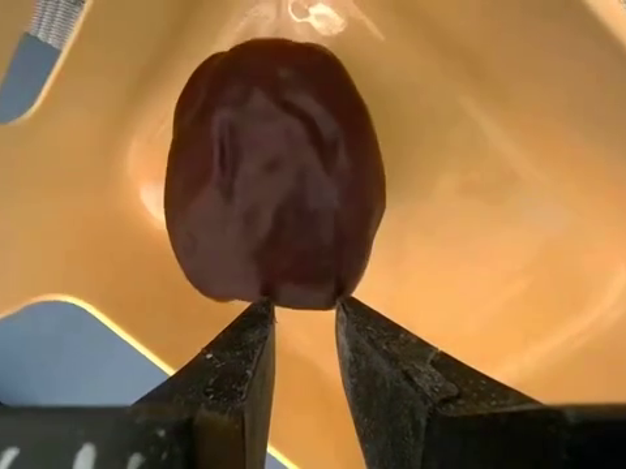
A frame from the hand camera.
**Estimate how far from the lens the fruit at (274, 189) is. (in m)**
0.104

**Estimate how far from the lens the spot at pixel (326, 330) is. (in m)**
0.183

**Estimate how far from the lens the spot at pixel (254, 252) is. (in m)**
0.108

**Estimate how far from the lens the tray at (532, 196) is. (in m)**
0.150

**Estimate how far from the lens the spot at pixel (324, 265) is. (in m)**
0.108

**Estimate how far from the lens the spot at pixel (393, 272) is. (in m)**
0.168

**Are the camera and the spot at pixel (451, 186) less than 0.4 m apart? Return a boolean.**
True

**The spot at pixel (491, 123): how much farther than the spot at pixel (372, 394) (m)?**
0.056

